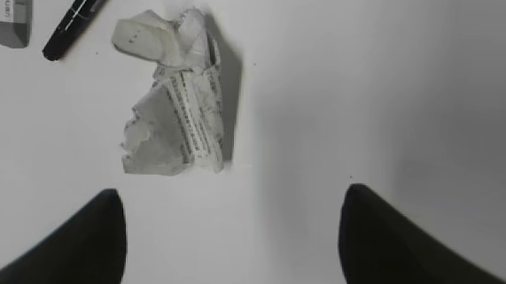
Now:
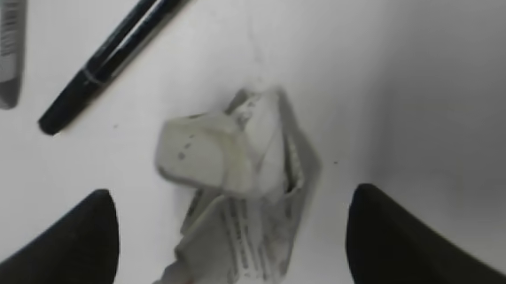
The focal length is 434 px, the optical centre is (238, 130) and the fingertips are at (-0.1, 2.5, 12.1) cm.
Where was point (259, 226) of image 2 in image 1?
[195, 101]
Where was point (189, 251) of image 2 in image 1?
[143, 111]
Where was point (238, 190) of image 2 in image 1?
[172, 65]
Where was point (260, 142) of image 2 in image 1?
[188, 37]
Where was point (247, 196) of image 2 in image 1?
[179, 68]
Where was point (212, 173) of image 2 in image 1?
[153, 53]
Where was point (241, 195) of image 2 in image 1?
[174, 68]
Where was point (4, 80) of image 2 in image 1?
[18, 22]
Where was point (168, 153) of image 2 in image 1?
[121, 38]
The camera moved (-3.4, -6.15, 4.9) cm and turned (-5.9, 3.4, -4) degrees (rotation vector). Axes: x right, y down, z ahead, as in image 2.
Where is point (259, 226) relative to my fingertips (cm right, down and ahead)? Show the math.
Same point in image 1: (195, 101)
Lens distortion: small
With the camera's turn undone = (195, 101) rotated by (5.9, -3.4, 4) degrees = (172, 51)
Parallax in y = 51 − 226 = -175 px
Pixels from centre = 51 − 130 = -79 px
Depth = (focal length × move down − pixels from centre × move ahead) ÷ parallax = (434 × (-6.15) − (-79) × 4.9) ÷ (-175) = (-2669.1 − (-387.1)) ÷ (-175) = -2282 ÷ (-175) = 13.0 cm
Right of the camera = (x − centre x) × depth ÷ focal length = (259 − 238) × 13.0 ÷ 434 = 0.6 cm
Down from the camera = (y − centre y) × depth ÷ focal length = (226 − 130) × 13.0 ÷ 434 = 2.9 cm
From the fingertips = (right, down, depth) − fingertips = (0.6, 2.9, 13.0) − (-0.1, 2.5, 12.1) = (0.7, 0.4, 0.9) cm
Would closing now pinch that exact spot? maybe
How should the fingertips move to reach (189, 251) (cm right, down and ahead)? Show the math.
Same point in image 1: (143, 111)
Lens distortion: small
With the camera's turn undone = (143, 111) rotated by (5.9, -3.4, 4) degrees = (118, 58)
Parallax in y = 58 − 251 = -193 px
Pixels from centre = 58 − 130 = -72 px
Depth = (focal length × move down − pixels from centre × move ahead) ÷ parallax = (434 × (-6.15) − (-72) × 4.9) ÷ (-193) = (-2669.1 − (-352.8)) ÷ (-193) = -2316.3 ÷ (-193) = 12.0 cm
Right of the camera = (x − centre x) × depth ÷ focal length = (189 − 238) × 12.0 ÷ 434 = -1.4 cm
Down from the camera = (y − centre y) × depth ÷ focal length = (251 − 130) × 12.0 ÷ 434 = 3.3 cm
From the fingertips = (right, down, depth) − fingertips = (-1.4, 3.3, 12.0) − (-0.1, 2.5, 12.1) = (-1.3, 0.8, -0.1) cm
Would closing now pinch that exact spot? yes
